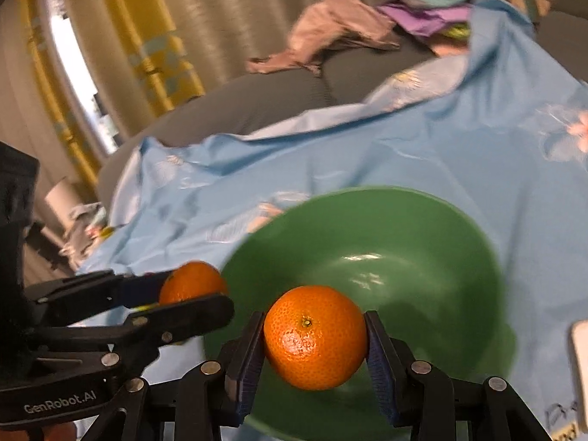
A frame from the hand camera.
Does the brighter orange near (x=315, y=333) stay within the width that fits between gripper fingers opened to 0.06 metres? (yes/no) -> yes
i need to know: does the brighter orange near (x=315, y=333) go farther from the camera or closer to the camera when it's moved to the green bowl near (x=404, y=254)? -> farther
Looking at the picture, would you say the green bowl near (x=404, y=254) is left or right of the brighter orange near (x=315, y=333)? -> right
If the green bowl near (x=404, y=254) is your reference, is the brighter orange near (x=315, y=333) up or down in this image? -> down
